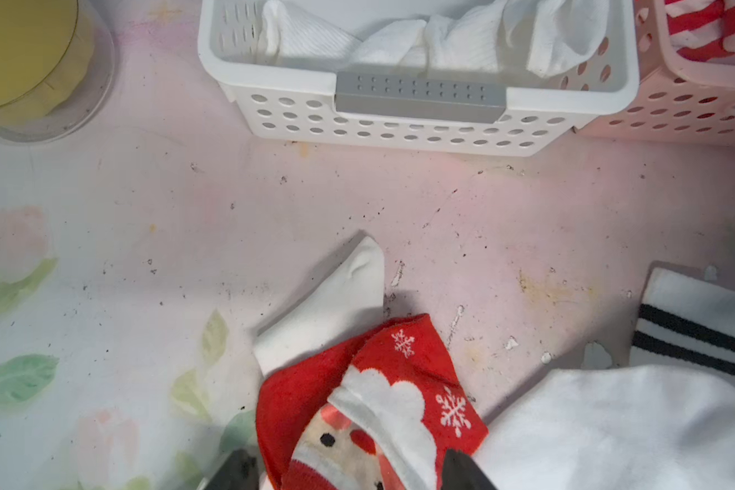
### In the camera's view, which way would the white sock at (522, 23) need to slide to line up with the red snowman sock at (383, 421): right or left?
left

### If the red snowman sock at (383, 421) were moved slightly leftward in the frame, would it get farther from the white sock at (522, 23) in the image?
yes

